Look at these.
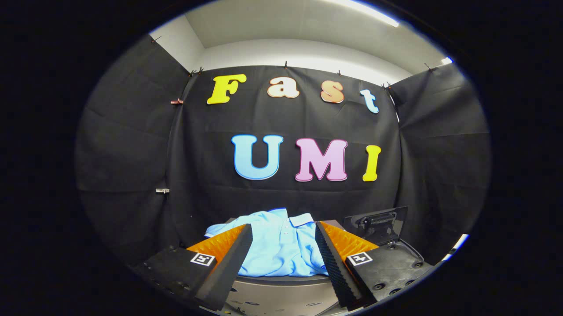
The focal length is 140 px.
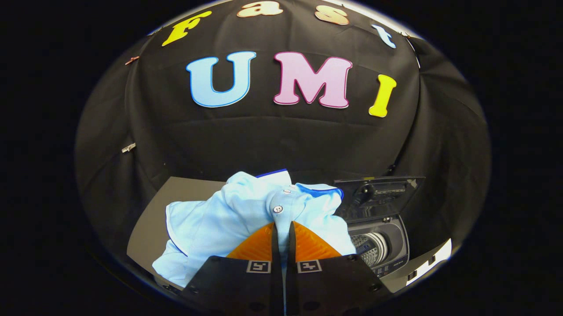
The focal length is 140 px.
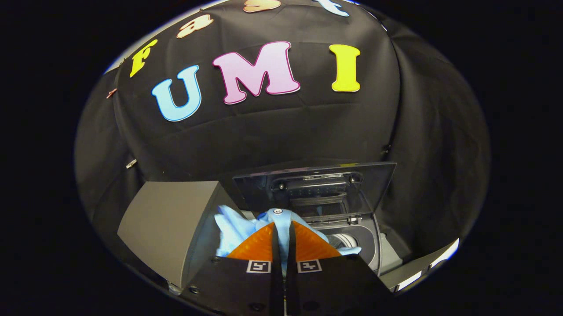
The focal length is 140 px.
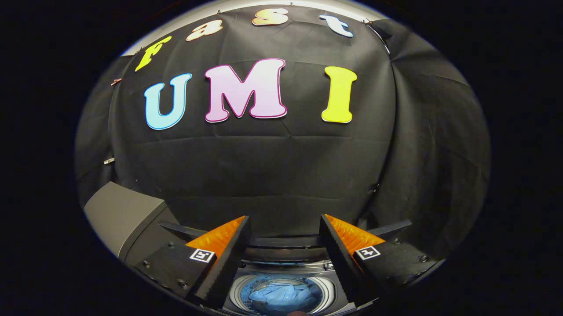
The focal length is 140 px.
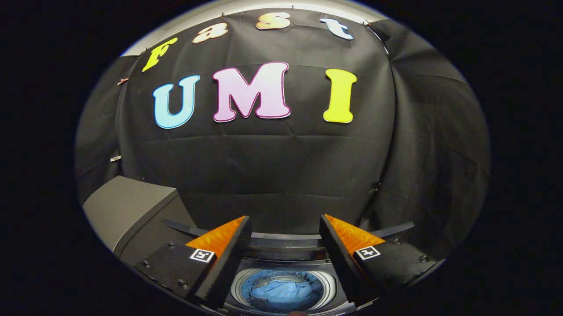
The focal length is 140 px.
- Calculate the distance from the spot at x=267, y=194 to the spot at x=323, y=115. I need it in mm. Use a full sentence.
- The direct distance between the spot at x=267, y=194 and the spot at x=323, y=115 works out to 536 millimetres.
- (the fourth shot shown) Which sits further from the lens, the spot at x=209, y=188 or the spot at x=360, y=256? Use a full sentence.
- Of the spot at x=360, y=256 and the spot at x=209, y=188, the one sitting further away is the spot at x=209, y=188.
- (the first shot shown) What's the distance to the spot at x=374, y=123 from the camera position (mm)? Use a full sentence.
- The camera is separated from the spot at x=374, y=123 by 979 millimetres.
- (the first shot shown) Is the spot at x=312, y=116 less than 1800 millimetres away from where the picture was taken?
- Yes.
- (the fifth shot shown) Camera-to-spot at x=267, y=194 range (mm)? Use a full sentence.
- In camera coordinates, the spot at x=267, y=194 has a depth of 746 millimetres.
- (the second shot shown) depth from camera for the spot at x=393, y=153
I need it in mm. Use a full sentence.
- Seen from the camera, the spot at x=393, y=153 lies at a depth of 822 millimetres.
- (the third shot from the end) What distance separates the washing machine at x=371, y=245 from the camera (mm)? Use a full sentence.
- The washing machine at x=371, y=245 lies at roughly 305 millimetres from the camera.
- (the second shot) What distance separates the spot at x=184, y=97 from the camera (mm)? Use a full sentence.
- Relative to the camera, the spot at x=184, y=97 sits at a depth of 492 millimetres.
